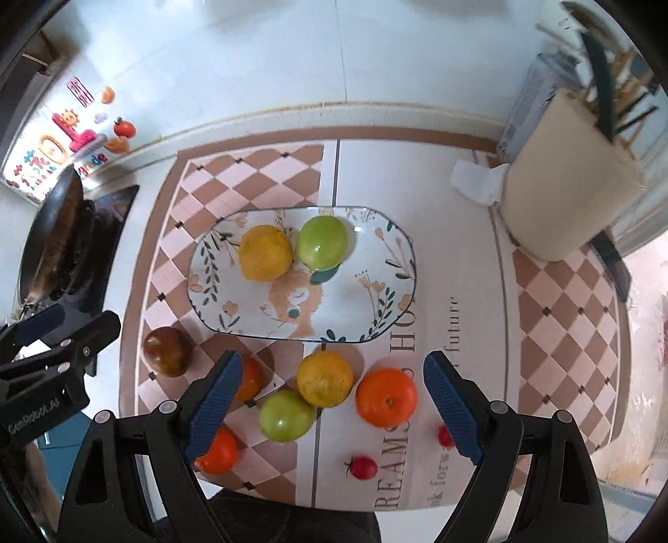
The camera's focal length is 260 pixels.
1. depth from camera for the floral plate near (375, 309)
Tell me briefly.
About 27.6 centimetres.
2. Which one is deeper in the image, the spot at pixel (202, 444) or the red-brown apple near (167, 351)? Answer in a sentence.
The red-brown apple near (167, 351) is deeper.
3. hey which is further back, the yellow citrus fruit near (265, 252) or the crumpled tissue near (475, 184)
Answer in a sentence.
That's the crumpled tissue.
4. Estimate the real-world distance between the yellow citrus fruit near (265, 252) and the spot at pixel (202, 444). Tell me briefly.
21.0 centimetres or so.
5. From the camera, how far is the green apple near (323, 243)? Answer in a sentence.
The green apple near (323, 243) sits about 25.7 centimetres away.
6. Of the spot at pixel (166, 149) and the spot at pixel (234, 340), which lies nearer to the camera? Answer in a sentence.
That would be the spot at pixel (234, 340).
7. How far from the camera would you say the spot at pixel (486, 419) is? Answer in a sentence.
It's roughly 6.3 centimetres from the lens.
